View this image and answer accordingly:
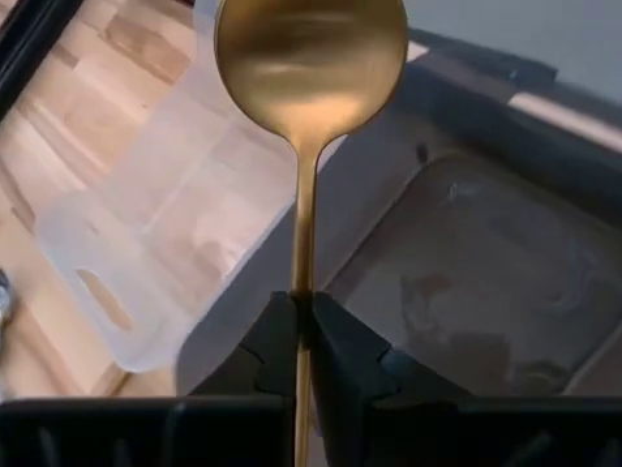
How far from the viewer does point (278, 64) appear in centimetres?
10.2

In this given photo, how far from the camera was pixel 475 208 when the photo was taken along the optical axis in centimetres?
24.5

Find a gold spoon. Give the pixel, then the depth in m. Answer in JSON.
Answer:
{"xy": [304, 77], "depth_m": 0.103}

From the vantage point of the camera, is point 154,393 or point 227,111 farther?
point 227,111

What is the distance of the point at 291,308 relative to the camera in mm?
93

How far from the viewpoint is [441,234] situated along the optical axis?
24.7 cm

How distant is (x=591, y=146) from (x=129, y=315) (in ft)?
0.97

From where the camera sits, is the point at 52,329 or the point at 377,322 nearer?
the point at 377,322

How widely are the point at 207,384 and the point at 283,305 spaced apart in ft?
0.12

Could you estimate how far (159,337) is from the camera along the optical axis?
0.29 metres

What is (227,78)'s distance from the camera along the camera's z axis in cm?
10.2

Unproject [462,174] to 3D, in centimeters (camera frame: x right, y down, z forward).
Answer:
(8.5, -3.4, 25.1)

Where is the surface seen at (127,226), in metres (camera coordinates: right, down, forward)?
(-0.150, -0.006, 0.330)

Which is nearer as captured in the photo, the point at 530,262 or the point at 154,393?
the point at 530,262

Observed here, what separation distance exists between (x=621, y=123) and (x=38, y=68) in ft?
1.66

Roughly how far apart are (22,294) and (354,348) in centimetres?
38.1

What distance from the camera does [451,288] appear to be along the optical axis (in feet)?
0.78

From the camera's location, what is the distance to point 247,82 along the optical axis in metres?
0.10
